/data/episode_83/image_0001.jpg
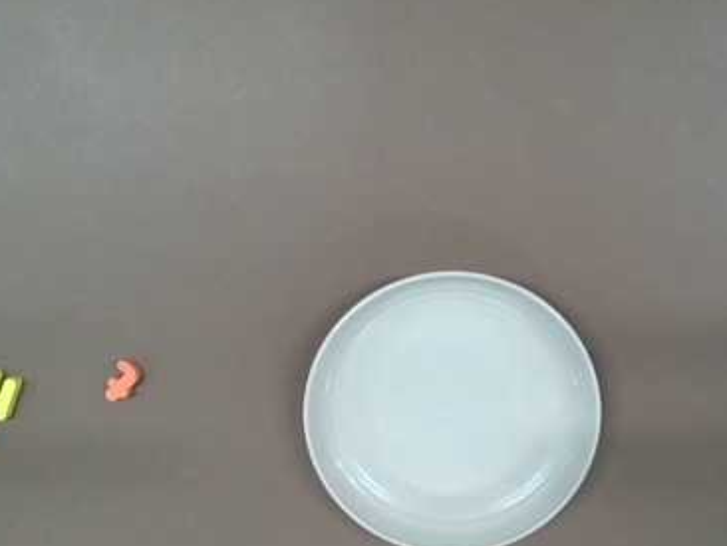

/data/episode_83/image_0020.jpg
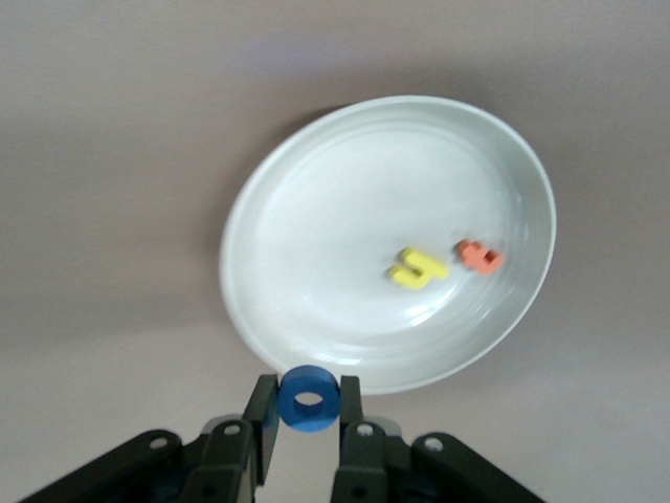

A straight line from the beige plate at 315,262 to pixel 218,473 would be 16.8 cm long.
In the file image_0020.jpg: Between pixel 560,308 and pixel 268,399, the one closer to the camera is pixel 268,399.
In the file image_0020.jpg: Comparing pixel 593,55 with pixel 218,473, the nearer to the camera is pixel 218,473.
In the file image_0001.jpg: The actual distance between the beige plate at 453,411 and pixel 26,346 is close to 30.4 cm.
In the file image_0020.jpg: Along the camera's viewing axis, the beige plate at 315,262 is 25.4 cm out.
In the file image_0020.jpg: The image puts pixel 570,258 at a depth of 28.4 cm.
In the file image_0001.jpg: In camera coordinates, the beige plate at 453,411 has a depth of 52.4 cm.
